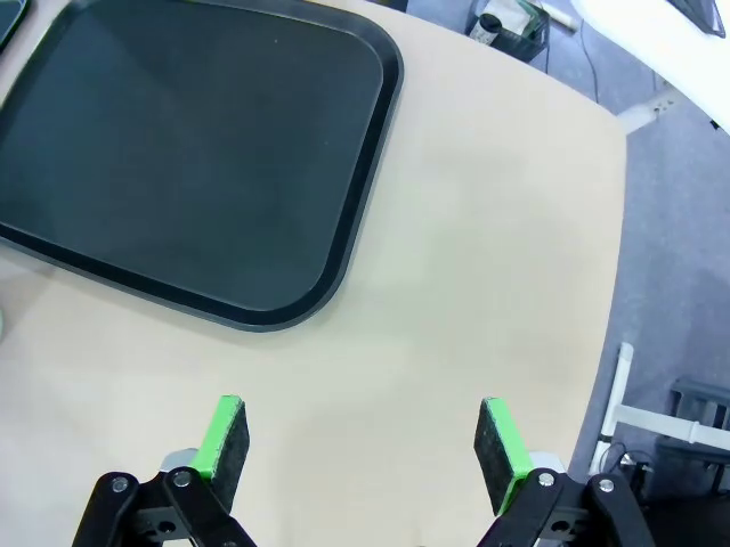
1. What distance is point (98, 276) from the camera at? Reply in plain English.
Looks like 249 millimetres.
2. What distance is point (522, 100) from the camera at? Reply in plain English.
Looks like 318 millimetres.
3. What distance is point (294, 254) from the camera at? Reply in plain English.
Looks like 283 millimetres.
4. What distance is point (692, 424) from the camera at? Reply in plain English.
Looks like 835 millimetres.
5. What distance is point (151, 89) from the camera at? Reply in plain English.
Looks like 274 millimetres.
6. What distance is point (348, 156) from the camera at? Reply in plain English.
Looks like 293 millimetres.
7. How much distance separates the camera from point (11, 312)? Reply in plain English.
I'd estimate 248 millimetres.
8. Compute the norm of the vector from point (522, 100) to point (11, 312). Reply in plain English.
It comes to 472 millimetres.
